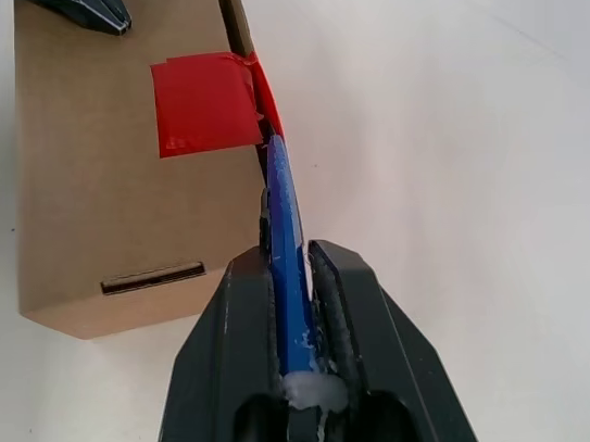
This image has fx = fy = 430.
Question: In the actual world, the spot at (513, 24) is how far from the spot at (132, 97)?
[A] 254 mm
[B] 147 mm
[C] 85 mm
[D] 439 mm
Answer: A

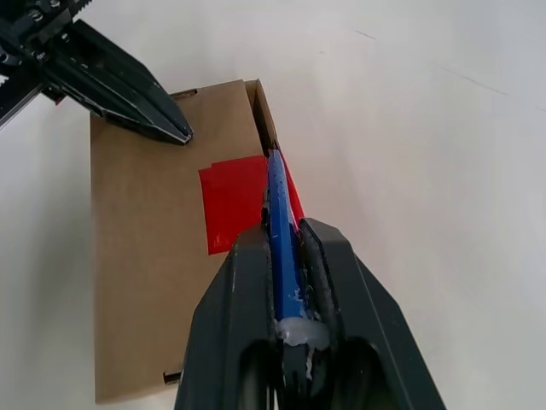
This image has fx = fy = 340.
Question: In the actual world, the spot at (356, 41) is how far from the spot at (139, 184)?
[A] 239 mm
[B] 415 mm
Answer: A

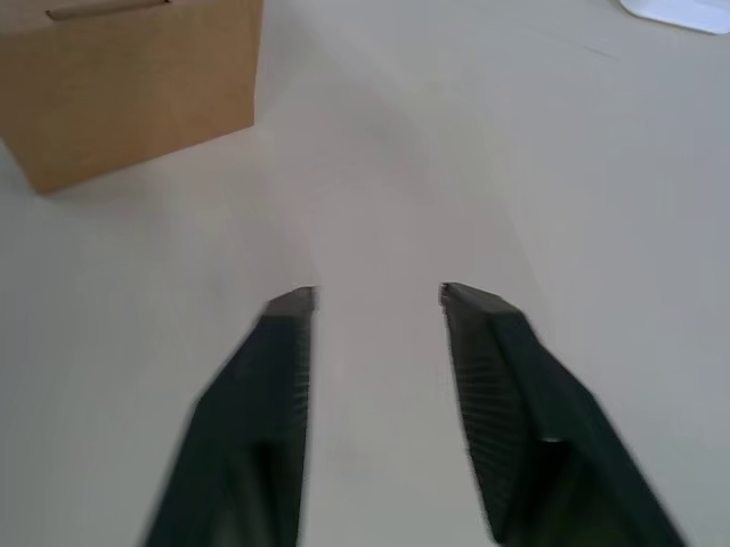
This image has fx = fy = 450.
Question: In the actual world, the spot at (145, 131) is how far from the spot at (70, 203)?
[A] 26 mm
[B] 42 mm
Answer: B

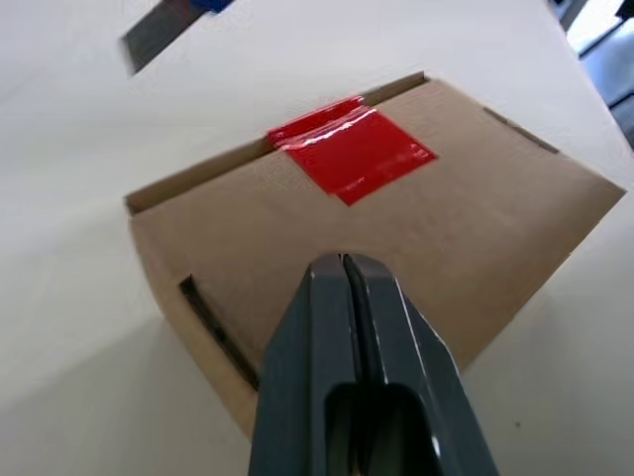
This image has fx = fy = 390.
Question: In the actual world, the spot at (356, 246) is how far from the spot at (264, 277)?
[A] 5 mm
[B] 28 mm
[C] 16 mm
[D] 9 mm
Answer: B

